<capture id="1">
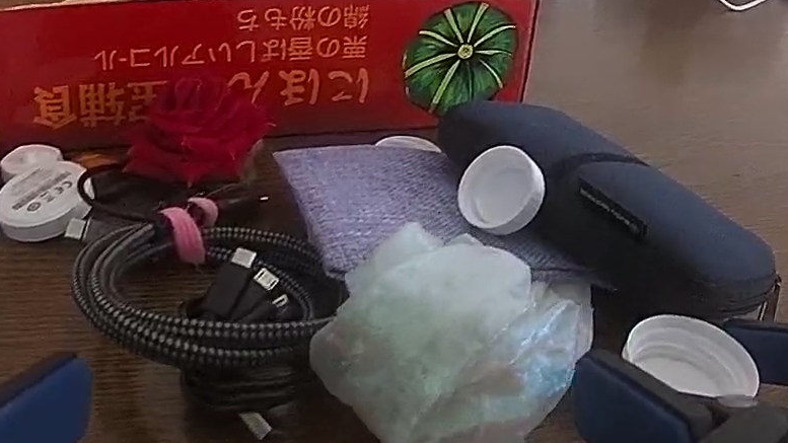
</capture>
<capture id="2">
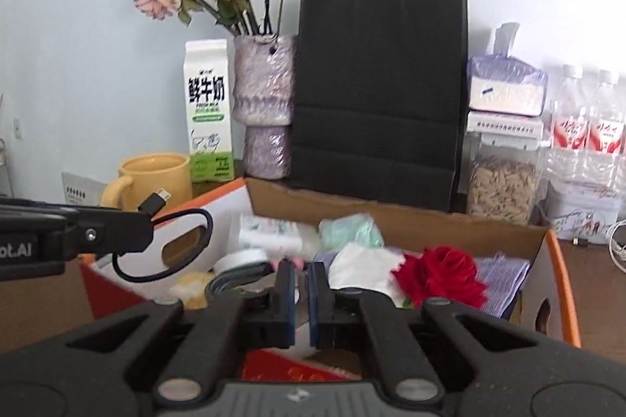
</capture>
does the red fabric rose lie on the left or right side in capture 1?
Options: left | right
left
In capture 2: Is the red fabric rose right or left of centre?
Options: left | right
right
